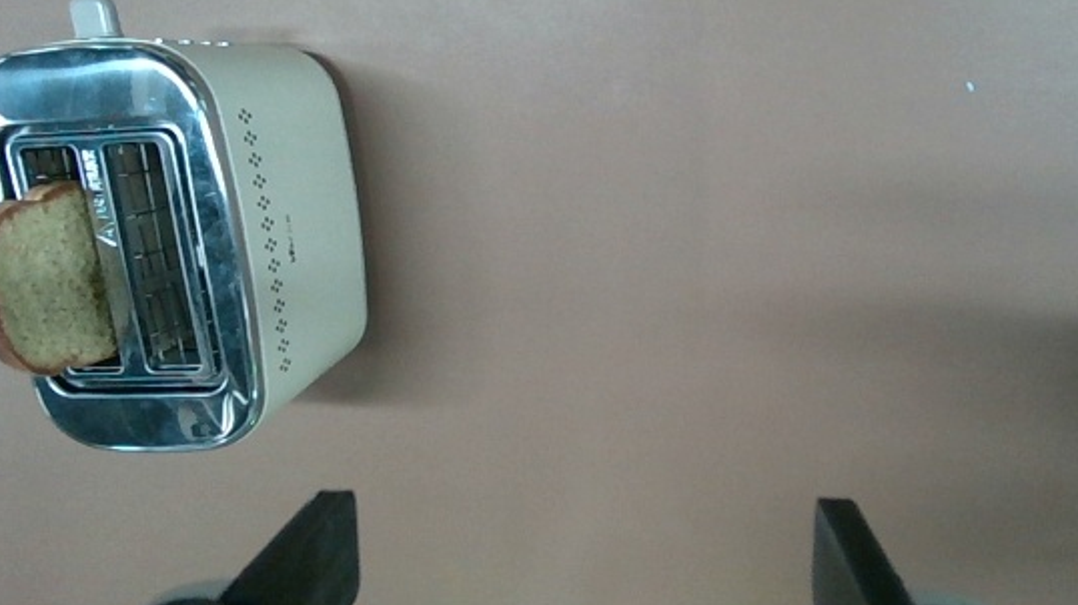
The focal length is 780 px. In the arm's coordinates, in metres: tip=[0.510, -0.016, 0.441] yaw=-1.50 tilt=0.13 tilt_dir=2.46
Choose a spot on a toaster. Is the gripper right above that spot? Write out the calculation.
Toaster: at (289, 239)
Spot straight below the gripper: (674, 221)
Offset right in the picture ~ -0.244 m
Offset up in the picture ~ 0.009 m (measured in the arm's xy plane; from this camera angle, the point appears below the landing spot)
Picture right, in the arm's axes = (cos(yaw), sin(yaw)) = (cos(-1.50), sin(-1.50)) = (0.071, -0.997)
Picture up, in the arm's axes = (-sin(yaw), cos(yaw)) = (0.997, 0.071)
Move = offset right * picture right + offset up * picture up = -0.244 * (0.071, -0.997) + 0.009 * (0.997, 0.071) = (-0.008, 0.244) m
Goal = tip + move = (0.510, -0.016) + (-0.008, 0.244) = (0.502, 0.228) m
Length of the move = sqrt((-0.008)**2 + 0.244**2) = 0.244 m
Lined up (within 0.02 m)? 0.244 >= 0.02, so no
